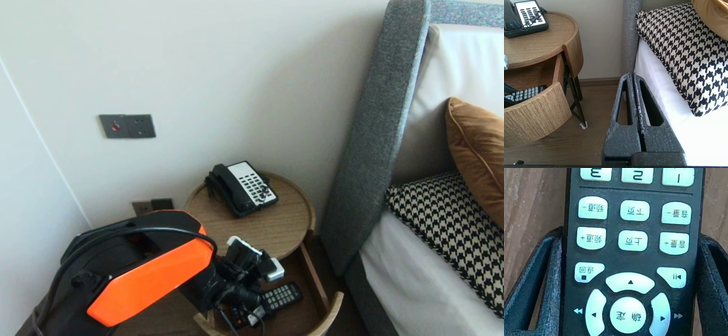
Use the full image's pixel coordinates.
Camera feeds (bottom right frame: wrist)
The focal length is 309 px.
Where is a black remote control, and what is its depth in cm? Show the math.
Pixel: (633, 216)
Edge pixels: (564, 237), (696, 246)
Apparent size = √((696 - 564)² + (246 - 237)²) = 132 px
Physical size ≈ 4.0 cm
Distance from the camera = focal length · physical size / apparent size = 309 · 4.0 / 132 = 9.4 cm
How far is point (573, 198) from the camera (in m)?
0.093
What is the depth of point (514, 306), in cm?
7.8
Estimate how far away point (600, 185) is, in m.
0.092
